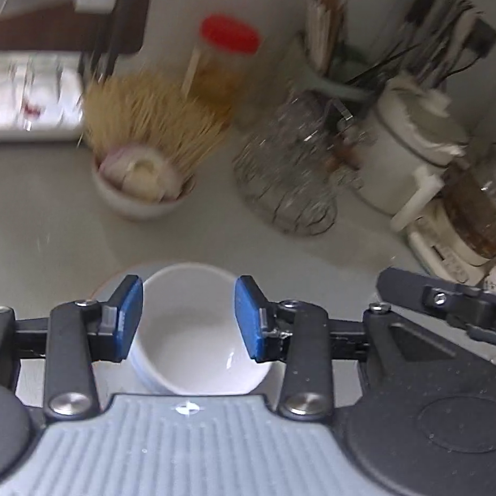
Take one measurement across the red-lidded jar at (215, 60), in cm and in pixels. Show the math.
Real size ≈ 8.9 cm
Edge pixels: (192, 51), (248, 73)
Size in the image = √((248 - 192)² + (73 - 51)²) = 60 px
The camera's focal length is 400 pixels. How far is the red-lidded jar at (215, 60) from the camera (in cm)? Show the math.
Depth = focal length × real size / size in the image = 400 × 8.9 / 60 = 59.3 cm
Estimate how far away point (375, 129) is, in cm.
59.9
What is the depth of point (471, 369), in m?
0.060
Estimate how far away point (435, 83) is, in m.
0.679
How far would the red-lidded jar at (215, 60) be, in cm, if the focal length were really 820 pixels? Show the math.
Depth = focal length × real size / size in the image = 820 × 8.9 / 60 = 121.6 cm
